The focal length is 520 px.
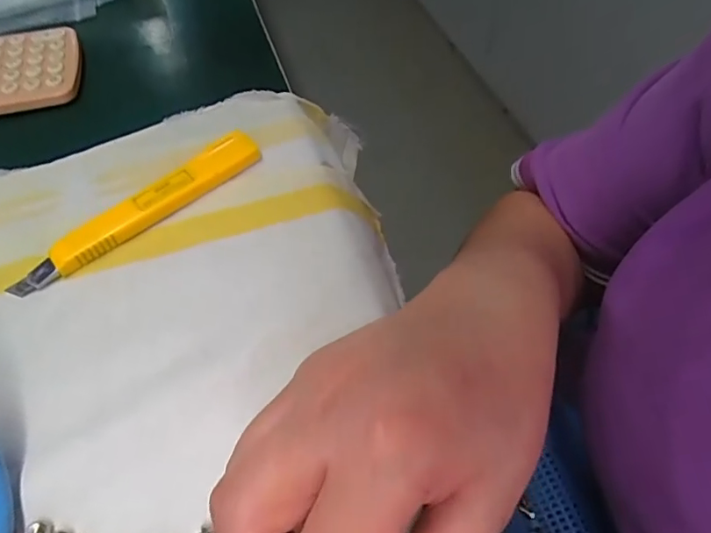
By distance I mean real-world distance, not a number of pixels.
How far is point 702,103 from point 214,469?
0.795 ft

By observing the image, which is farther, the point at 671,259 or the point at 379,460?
the point at 671,259

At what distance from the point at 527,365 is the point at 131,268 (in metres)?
0.176

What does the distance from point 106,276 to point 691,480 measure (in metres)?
0.254

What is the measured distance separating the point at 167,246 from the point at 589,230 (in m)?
0.219

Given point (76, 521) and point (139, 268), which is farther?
point (139, 268)

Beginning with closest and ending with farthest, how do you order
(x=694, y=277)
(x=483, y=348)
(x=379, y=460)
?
(x=379, y=460)
(x=483, y=348)
(x=694, y=277)

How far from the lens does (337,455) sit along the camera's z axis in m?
0.146

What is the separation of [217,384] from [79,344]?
0.065 meters

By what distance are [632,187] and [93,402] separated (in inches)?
10.29

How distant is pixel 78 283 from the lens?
0.765 feet

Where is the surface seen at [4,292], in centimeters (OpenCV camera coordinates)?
(-16.3, 1.2, 23.0)

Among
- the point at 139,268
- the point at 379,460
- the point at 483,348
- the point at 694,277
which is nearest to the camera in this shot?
the point at 379,460

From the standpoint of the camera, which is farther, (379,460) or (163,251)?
(163,251)

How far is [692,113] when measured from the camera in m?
0.224

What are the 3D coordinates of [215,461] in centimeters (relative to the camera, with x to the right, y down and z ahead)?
(-5.3, 7.2, 19.5)

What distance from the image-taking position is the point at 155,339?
0.712ft

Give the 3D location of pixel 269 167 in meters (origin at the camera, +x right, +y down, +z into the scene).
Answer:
(-0.046, -0.053, 0.270)

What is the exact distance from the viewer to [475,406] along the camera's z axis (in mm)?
156

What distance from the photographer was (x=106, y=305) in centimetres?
22.7

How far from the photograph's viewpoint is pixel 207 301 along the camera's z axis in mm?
226

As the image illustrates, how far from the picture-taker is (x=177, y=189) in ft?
0.828

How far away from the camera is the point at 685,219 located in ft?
0.719
